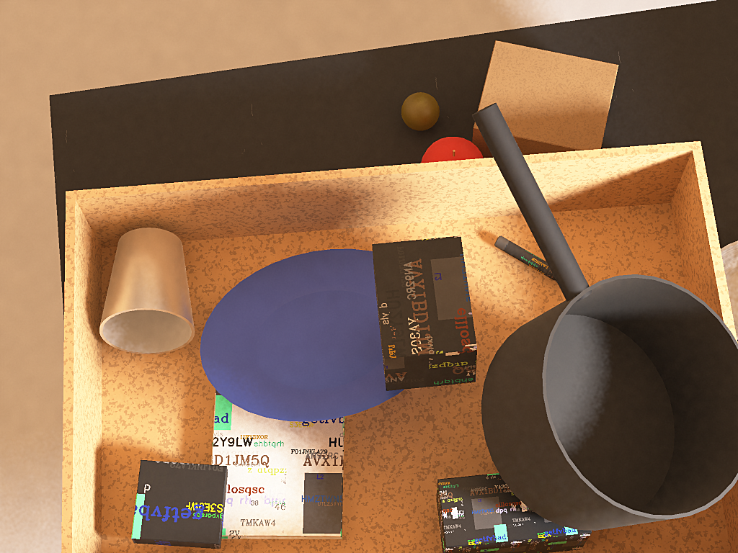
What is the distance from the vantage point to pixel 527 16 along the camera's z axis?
251.9 cm

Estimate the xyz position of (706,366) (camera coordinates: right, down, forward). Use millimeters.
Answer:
(292, 78, 1175)

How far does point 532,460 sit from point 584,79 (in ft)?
1.474

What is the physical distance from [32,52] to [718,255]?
1645 mm

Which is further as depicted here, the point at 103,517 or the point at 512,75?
the point at 512,75

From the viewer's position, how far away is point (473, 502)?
1.195 m

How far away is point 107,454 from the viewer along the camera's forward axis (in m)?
1.304

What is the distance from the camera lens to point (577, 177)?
1.313 meters

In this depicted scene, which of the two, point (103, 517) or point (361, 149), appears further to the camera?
point (361, 149)

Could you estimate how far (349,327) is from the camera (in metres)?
1.300

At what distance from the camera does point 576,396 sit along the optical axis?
1194 millimetres

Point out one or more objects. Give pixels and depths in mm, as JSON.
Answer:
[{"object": "pot", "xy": [608, 387], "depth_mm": 1209}, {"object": "cup", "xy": [150, 286], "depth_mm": 1278}]

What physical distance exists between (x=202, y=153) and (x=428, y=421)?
0.374m

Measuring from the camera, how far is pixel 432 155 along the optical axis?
1.355 metres

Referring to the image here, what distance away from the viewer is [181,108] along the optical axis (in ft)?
4.745

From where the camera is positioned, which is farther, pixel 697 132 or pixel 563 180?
pixel 697 132

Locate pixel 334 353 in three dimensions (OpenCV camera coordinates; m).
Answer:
(-0.033, 0.073, 1.276)

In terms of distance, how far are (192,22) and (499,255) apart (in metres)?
1.336
